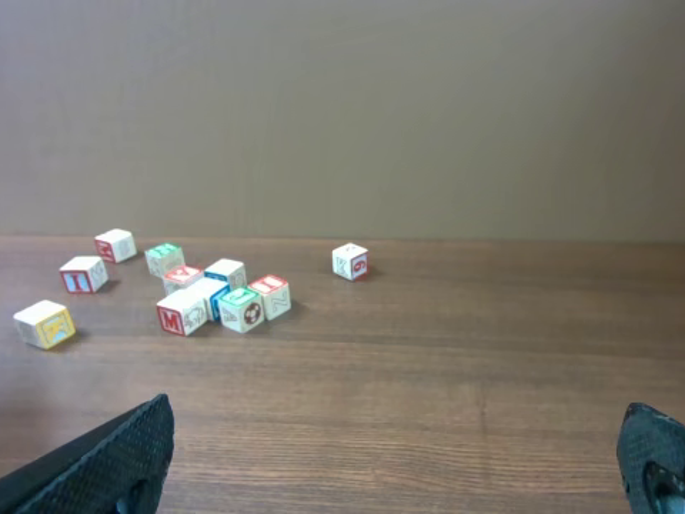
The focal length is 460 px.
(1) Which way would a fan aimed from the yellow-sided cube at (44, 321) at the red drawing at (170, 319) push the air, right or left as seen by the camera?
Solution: right
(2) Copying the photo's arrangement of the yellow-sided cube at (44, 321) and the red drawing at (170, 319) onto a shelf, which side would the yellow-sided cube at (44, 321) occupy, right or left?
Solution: left
